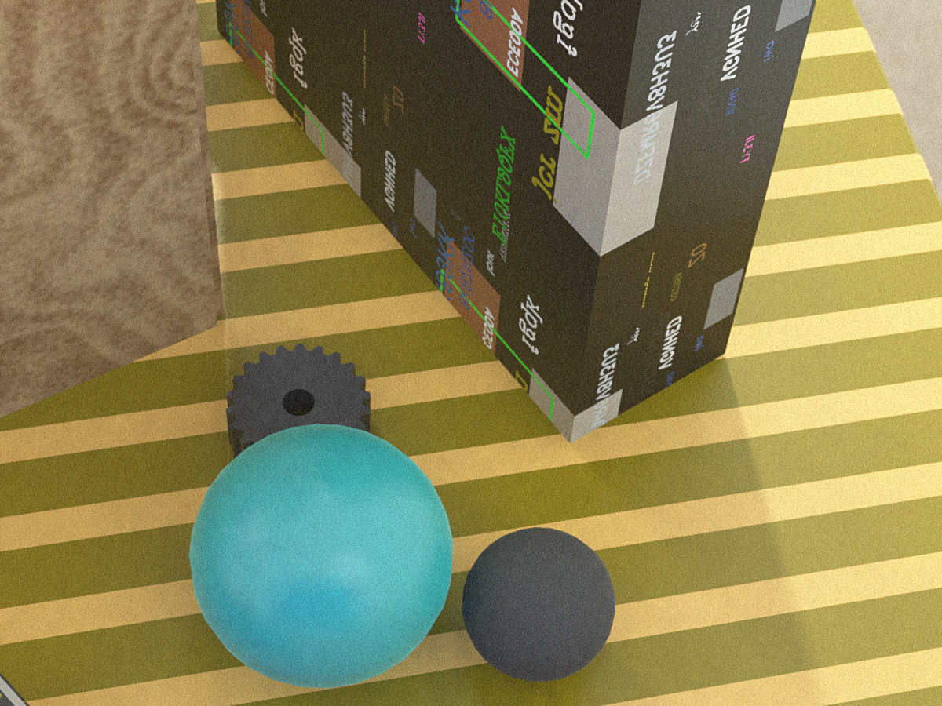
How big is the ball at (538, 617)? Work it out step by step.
Physical span ≈ 3.9 cm
Opposite edges: (538, 527), (538, 681)
Apparent span = 681 - 527 = 154 px
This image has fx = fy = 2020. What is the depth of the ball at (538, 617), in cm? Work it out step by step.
Depth = focal length * physical span / apparent span = 2020 * 3.9 / 154 = 51.2 cm
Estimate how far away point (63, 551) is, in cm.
55.0
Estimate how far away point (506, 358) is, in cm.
58.7
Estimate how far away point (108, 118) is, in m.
0.50
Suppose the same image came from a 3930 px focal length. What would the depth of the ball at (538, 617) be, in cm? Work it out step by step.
Depth = focal length * physical span / apparent span = 3930 * 3.9 / 154 = 99.5 cm
